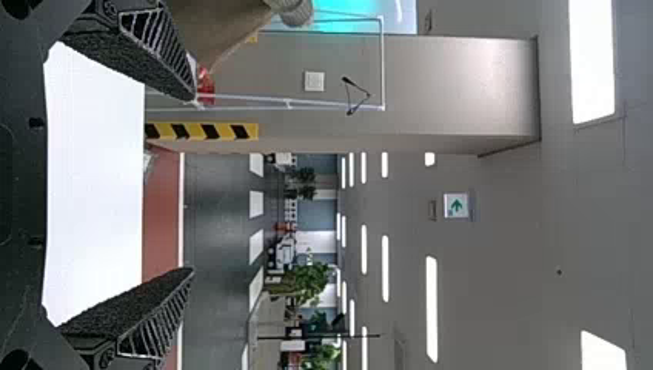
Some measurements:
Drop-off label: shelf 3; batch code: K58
delta depth the spot at (176, 259) vs the spot at (535, 349), in centimetres? No need to be exact. Answer: It's 64 cm deeper.
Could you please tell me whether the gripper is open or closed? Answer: It is open.
So how much further back is the spot at (242, 284) than the spot at (154, 137), then, in centimetres? No need to be exact. Answer: Roughly 374 cm farther from the camera.
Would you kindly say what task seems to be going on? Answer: No clear task can be made out, as the open gripper is simply facing a large indoor space with nothing between its fingers.
is the spot at (408, 344) behind the spot at (93, 185) depth-wise
Reply YES or NO. Answer: YES
Between the spot at (93, 185) and the spot at (242, 284), what's the distance, in centimetres? No need to be exact. Answer: Straight line: 578 cm.
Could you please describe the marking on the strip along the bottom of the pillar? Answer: The strip has yellow and black diagonal stripes.
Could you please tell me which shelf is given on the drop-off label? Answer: The drop-off label gives shelf 3.
